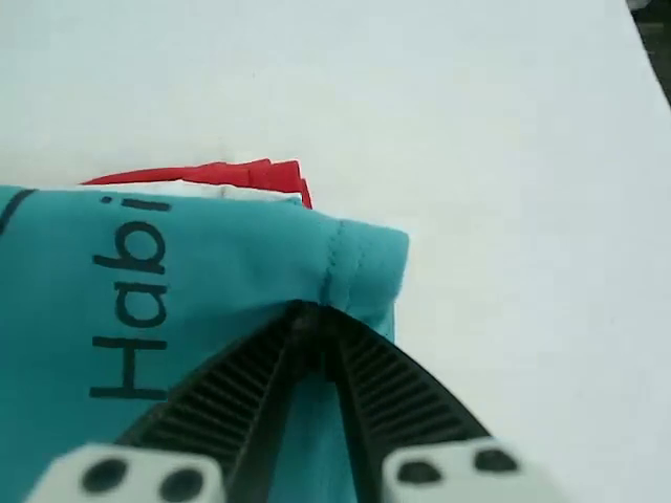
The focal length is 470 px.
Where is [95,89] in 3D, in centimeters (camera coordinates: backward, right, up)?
(-20.1, -10.6, 6.9)

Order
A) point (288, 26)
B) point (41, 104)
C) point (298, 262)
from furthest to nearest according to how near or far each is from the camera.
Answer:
1. point (288, 26)
2. point (41, 104)
3. point (298, 262)

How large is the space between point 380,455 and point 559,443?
0.179 meters

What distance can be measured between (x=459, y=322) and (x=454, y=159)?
8.1 cm

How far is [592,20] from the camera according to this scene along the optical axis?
0.283m

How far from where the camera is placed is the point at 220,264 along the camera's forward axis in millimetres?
126

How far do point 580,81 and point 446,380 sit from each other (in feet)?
0.613

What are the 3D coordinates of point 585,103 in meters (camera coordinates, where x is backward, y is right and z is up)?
(-0.268, 0.135, 0.084)

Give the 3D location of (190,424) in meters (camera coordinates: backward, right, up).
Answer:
(-0.086, -0.028, -0.031)

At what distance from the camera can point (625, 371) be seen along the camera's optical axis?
24.0 cm

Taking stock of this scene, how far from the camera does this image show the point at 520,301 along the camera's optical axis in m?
0.233

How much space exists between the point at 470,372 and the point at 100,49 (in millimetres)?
217

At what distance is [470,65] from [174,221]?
0.193 m

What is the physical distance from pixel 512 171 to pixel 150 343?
0.194 m

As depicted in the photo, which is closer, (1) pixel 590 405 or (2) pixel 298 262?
(2) pixel 298 262

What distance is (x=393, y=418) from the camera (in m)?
0.090

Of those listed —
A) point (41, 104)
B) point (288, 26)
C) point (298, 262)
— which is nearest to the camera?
point (298, 262)

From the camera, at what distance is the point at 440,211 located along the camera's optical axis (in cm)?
23.1

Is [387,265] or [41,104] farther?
[41,104]

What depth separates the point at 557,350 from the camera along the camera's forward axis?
23.2 cm

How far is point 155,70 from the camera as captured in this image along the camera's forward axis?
0.684 ft

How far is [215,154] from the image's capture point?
20.8cm

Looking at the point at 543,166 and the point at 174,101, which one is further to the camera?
the point at 543,166
